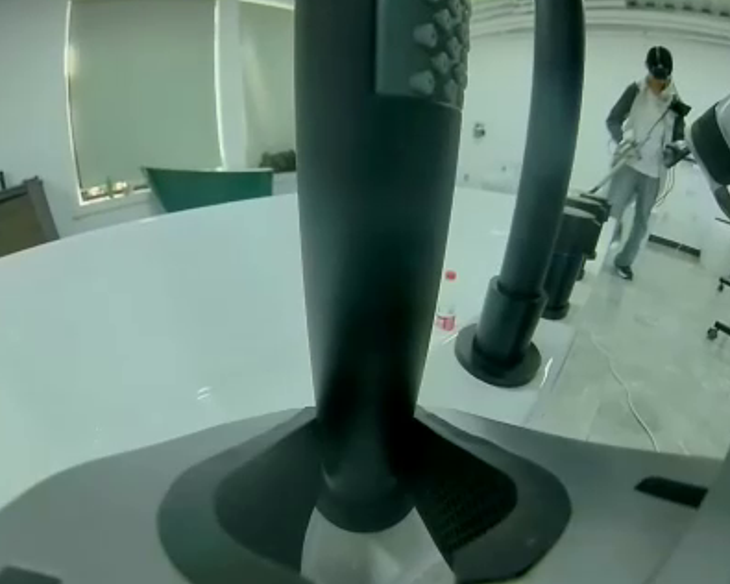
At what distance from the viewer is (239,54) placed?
2324 mm

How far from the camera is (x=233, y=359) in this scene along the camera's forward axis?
2.250 feet

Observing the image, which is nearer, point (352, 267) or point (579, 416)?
point (352, 267)

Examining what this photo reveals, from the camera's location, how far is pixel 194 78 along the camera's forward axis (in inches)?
86.91

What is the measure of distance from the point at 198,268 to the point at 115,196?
9.155ft

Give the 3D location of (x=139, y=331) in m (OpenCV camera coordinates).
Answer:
(-0.510, 0.102, 0.528)

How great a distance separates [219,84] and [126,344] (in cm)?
325.5

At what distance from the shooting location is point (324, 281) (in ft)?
0.249

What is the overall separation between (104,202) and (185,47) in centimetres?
187.7

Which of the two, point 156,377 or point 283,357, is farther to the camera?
point 283,357

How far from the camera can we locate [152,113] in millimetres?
2094

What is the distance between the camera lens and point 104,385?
0.483 meters

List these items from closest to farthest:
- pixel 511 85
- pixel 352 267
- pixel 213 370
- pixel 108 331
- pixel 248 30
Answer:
pixel 352 267 < pixel 108 331 < pixel 213 370 < pixel 248 30 < pixel 511 85

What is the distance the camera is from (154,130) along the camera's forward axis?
2187 mm

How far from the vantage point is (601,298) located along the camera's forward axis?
1.411m

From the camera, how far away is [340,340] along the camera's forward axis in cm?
8.0

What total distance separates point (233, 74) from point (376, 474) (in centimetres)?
371.9

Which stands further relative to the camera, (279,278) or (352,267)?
(279,278)

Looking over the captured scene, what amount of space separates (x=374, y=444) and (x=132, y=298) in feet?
2.162

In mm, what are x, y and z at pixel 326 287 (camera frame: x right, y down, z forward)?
(-11, -1, 76)

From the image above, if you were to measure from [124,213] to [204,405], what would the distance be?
111.02 inches

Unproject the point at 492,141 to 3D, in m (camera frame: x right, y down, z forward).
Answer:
(1.956, -2.238, 3.646)

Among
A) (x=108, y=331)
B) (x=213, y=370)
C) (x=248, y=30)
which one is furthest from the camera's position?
(x=248, y=30)
